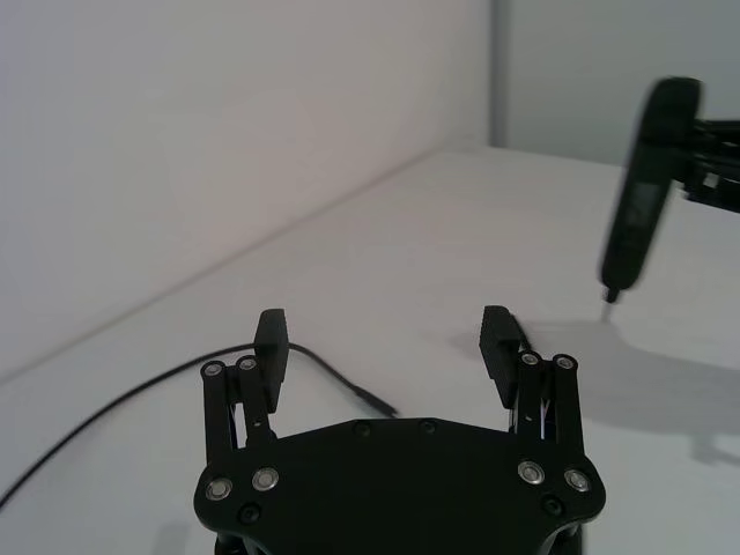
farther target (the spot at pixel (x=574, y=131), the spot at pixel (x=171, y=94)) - the spot at pixel (x=574, y=131)
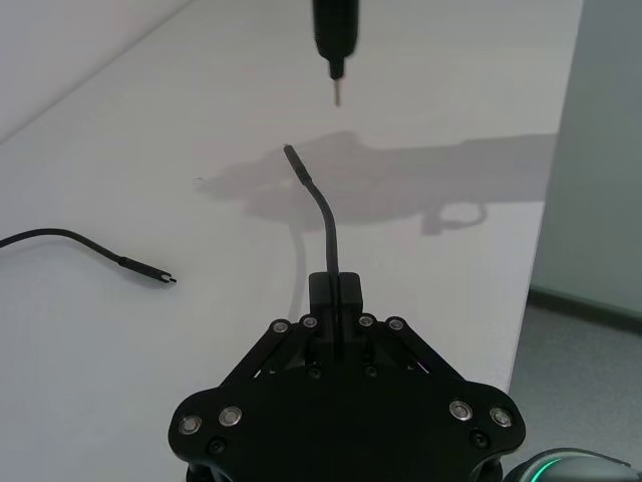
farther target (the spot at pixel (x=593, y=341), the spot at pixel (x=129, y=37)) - the spot at pixel (x=593, y=341)
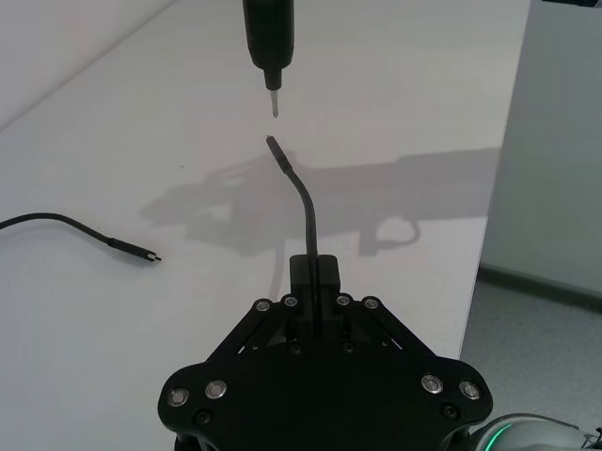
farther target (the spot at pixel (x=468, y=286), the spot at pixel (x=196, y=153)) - the spot at pixel (x=196, y=153)
